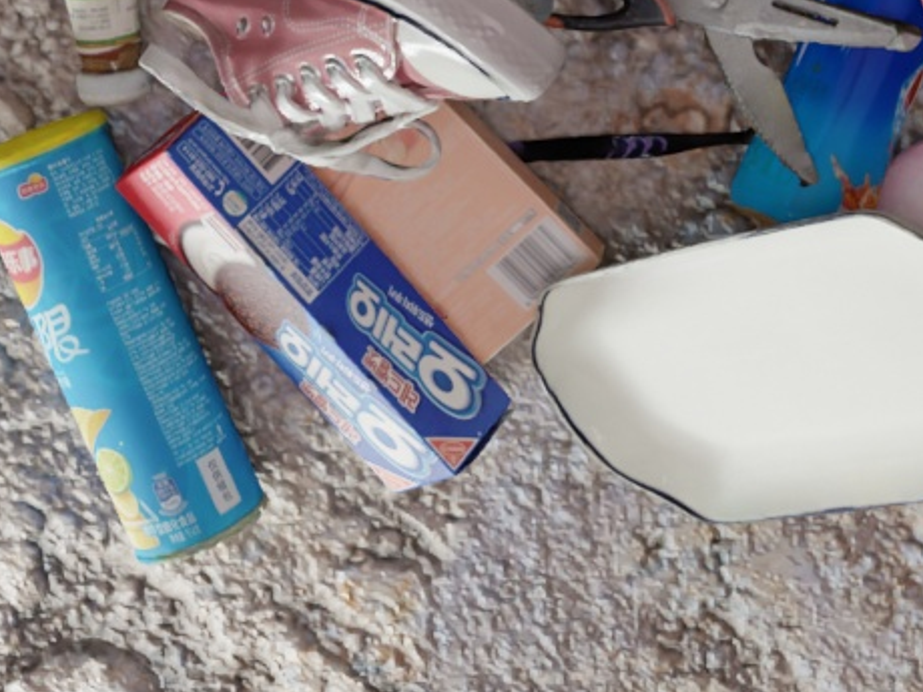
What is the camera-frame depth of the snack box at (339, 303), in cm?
86.6
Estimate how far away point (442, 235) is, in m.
0.868
